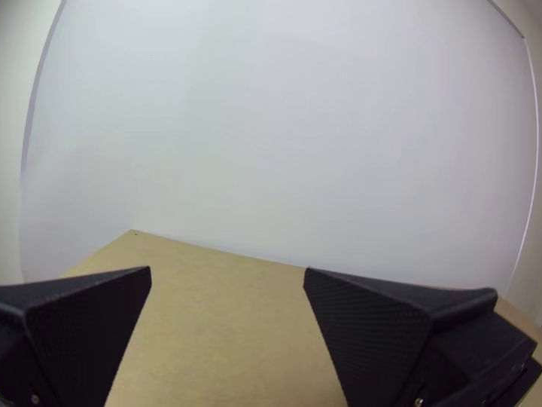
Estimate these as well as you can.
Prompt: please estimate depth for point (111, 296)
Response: approx. 6.5 centimetres

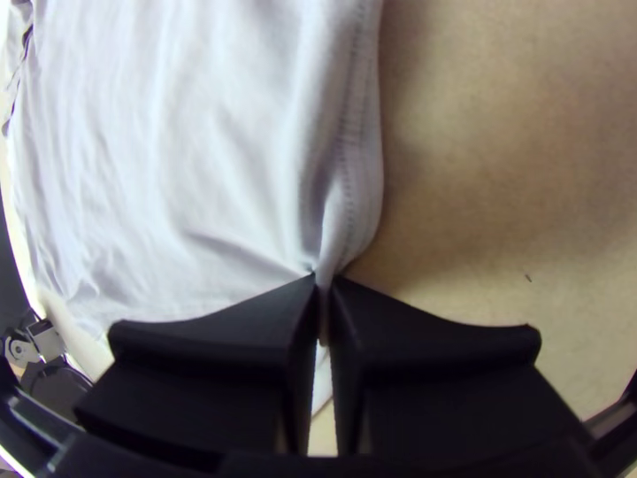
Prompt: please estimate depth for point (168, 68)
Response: approx. 11.5 centimetres

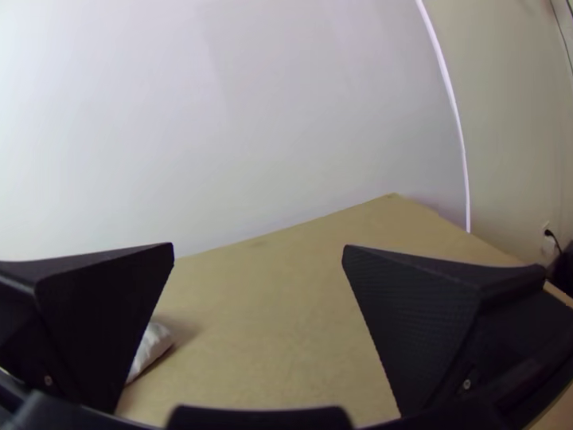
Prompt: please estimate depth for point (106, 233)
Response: approx. 57.4 centimetres

